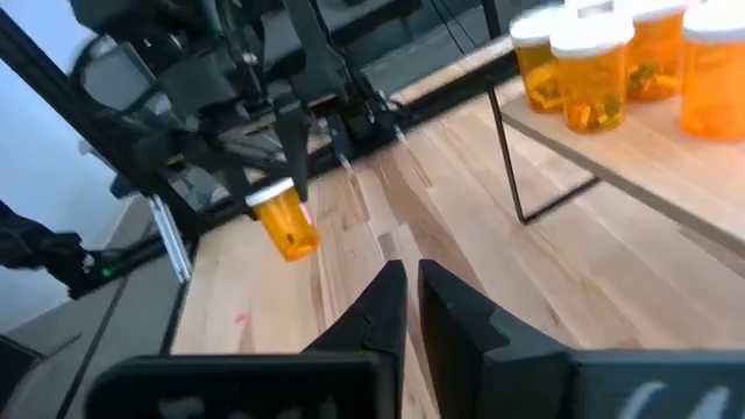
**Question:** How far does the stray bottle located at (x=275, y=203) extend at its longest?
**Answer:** 7.7cm

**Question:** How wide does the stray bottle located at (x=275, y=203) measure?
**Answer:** 4.2cm

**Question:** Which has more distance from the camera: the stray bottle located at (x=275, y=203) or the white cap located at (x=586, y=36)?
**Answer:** the stray bottle

